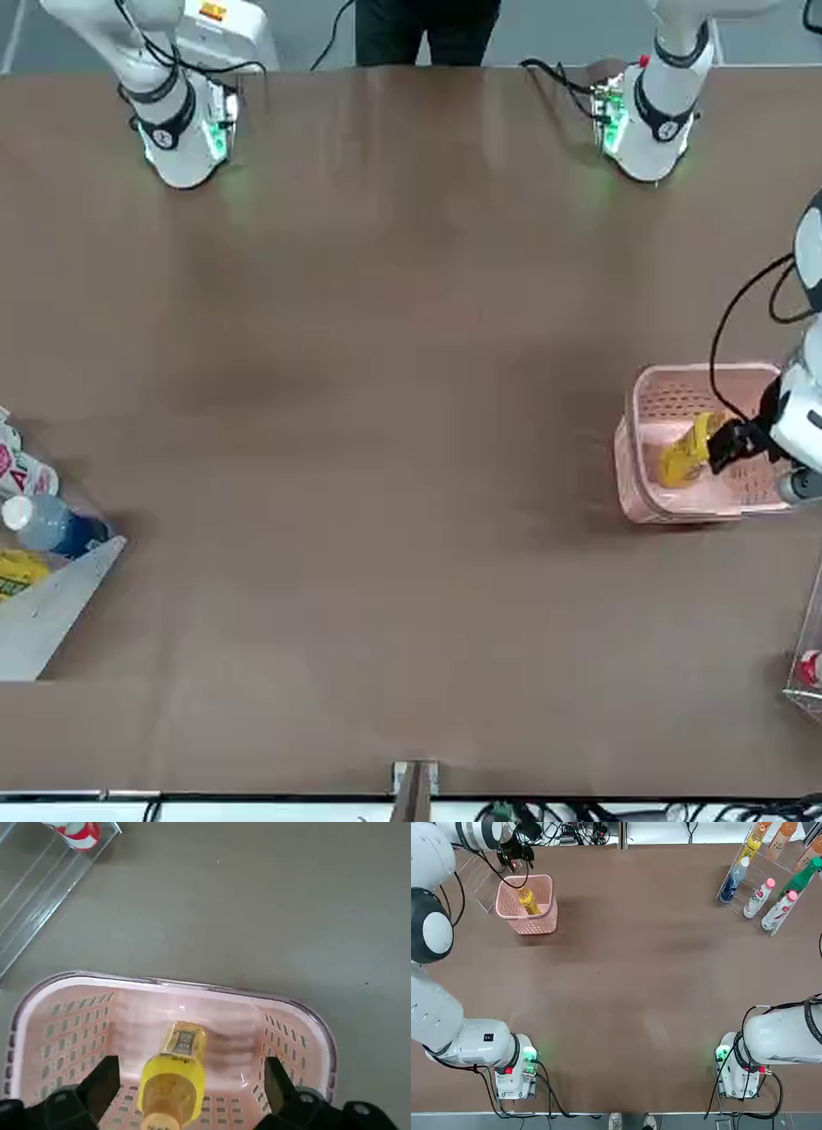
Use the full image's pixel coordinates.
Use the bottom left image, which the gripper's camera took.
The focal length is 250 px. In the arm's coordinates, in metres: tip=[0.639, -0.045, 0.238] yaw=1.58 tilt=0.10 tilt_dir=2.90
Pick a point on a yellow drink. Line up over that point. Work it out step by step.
Yellow drink: at (174, 1071)
Going straight down, the gripper lands at: (200, 1007)
Error right in the image: about -0.019 m
Error up in the image: about -0.033 m
Image right, in the arm's axes = (cos(yaw), sin(yaw)) = (cos(1.58), sin(1.58)) = (-0.009, 1.000)
Image up, in the arm's axes = (-sin(yaw), cos(yaw)) = (-1.000, -0.009)
Move = error right * image right + error up * image up = -0.019 * (-0.009, 1.000) + (-0.033) * (-1.000, -0.009) = (0.033, -0.019) m
New position = tip + move = (0.639, -0.045) + (0.033, -0.019) = (0.672, -0.064) m
Distance to move = sqrt(0.033^2 + (-0.019)^2) = 0.038 m
Lined up before the move (within 0.02 m)? 0.038 >= 0.02, so no
